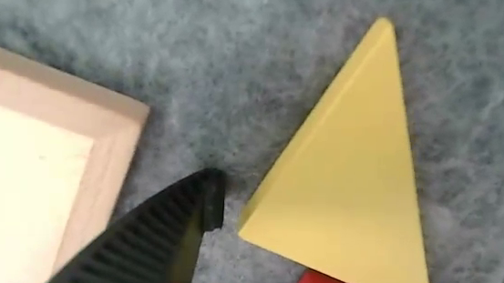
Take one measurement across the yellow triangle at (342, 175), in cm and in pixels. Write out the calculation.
Physical size ≈ 4.1 cm
Edge pixels: (258, 187), (413, 166)
Size in pixels = √((413 − 258)² + (187 − 166)²) = 156 px
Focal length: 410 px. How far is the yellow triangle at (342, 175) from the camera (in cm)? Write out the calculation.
Distance = focal length × physical size ÷ size in pixels = 410 × 4.1 ÷ 156 = 10.8 cm
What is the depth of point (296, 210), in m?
0.114
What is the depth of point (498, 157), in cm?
11.6
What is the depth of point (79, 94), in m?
0.100
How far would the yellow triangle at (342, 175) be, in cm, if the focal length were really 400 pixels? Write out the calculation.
Distance = focal length × physical size ÷ size in pixels = 400 × 4.1 ÷ 156 = 10.5 cm
